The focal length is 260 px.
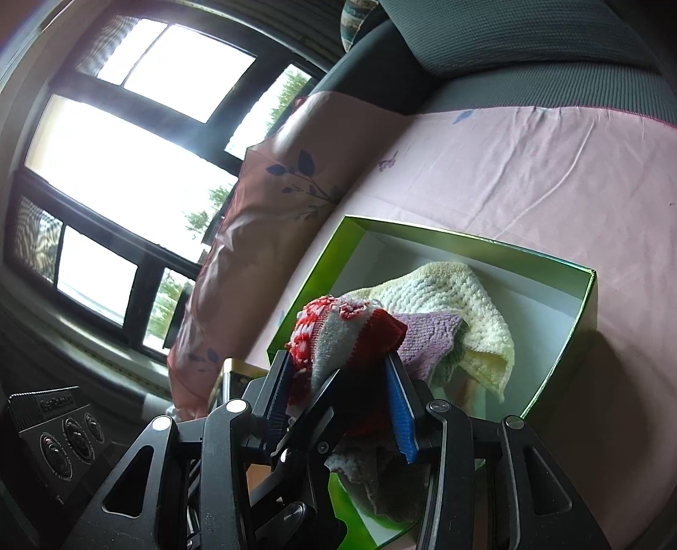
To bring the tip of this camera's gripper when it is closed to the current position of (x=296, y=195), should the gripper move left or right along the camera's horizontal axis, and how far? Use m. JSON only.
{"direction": "left", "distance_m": 0.089}

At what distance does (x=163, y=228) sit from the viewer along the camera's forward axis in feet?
3.738

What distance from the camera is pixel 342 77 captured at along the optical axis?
18.61 inches

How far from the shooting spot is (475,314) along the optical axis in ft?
0.487

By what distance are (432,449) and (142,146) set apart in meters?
1.514

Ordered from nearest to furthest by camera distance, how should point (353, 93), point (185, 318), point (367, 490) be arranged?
point (367, 490) < point (353, 93) < point (185, 318)

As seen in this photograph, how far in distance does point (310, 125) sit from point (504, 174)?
1.464 ft

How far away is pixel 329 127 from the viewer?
1.642ft

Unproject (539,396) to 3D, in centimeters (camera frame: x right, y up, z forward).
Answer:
(7.7, -4.1, 7.1)

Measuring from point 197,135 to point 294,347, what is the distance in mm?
1292

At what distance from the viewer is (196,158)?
104.8cm

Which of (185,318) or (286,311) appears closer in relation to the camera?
(286,311)

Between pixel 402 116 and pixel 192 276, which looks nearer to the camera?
pixel 402 116

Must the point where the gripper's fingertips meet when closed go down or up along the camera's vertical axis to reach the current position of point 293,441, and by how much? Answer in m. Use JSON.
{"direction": "down", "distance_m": 0.020}

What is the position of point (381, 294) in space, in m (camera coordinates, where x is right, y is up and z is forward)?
(0.038, -0.004, 0.219)

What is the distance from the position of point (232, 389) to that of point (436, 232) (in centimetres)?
24.2

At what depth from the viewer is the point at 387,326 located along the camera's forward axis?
0.352 ft

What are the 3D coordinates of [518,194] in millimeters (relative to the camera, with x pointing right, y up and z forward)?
(175, 92, 194)

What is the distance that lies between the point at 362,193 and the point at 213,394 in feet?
1.358

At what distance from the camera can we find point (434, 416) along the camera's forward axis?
0.070 m

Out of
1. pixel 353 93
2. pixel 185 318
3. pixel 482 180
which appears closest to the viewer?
pixel 482 180

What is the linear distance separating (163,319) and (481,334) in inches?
64.76

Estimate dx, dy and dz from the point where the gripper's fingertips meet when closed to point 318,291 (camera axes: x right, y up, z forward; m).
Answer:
(-0.023, 0.035, 0.188)

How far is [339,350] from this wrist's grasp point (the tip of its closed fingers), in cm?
2.9

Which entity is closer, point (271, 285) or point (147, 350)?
point (271, 285)

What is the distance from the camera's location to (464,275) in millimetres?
171

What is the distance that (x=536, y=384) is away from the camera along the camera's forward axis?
0.122 meters
